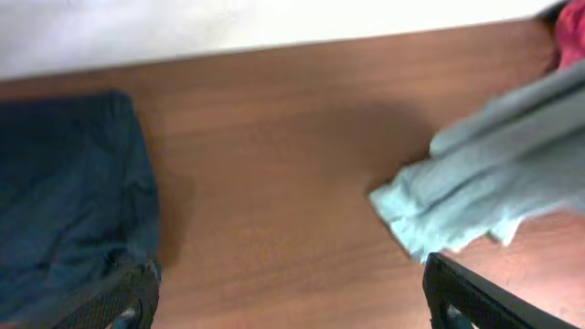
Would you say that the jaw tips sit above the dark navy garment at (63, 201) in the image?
No.

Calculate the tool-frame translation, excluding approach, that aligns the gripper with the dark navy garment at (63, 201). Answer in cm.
28.9 centimeters to the left, 13.2 centimeters down.

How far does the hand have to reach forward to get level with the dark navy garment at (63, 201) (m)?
About 0.240 meters.

